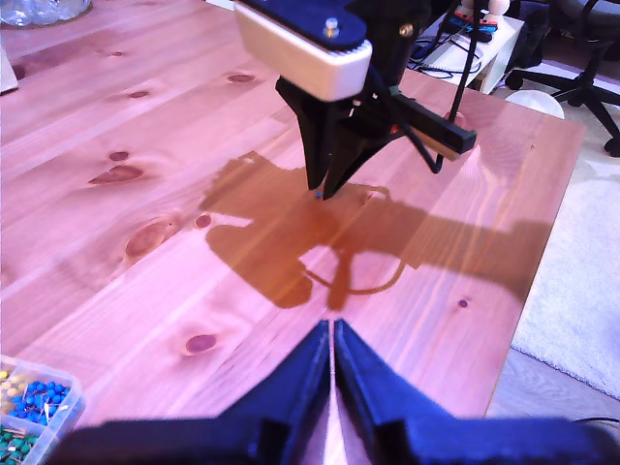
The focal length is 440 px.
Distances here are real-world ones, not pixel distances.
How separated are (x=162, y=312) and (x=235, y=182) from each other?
0.433ft

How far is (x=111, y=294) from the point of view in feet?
0.88

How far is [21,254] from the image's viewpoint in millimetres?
285

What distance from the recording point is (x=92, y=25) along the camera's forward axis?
55.0cm

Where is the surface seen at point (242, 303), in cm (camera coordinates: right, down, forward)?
(-4.6, 4.1, 27.2)

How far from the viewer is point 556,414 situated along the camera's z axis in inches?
33.30

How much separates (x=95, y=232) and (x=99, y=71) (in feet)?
0.82

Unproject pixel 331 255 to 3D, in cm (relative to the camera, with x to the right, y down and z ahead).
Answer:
(1.1, 1.2, 30.7)

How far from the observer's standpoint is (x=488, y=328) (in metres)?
0.27

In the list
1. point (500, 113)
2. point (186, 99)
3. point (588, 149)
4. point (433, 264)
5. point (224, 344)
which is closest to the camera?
point (224, 344)

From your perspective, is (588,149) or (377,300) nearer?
(377,300)

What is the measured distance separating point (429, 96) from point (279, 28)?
334 millimetres

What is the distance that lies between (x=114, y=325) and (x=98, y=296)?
25 millimetres

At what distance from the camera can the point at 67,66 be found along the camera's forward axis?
0.47 m

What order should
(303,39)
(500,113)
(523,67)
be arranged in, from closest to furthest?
(303,39) → (500,113) → (523,67)

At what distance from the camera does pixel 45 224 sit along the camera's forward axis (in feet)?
1.00

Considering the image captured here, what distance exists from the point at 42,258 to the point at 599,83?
2571 mm

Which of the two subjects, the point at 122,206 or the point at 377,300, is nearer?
the point at 377,300

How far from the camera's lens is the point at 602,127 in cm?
175.6

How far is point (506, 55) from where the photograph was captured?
1.91 m

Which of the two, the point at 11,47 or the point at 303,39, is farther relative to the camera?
the point at 11,47

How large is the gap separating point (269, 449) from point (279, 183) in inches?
12.14

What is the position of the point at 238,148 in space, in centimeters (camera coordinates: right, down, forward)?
(-6.9, -7.9, 39.0)
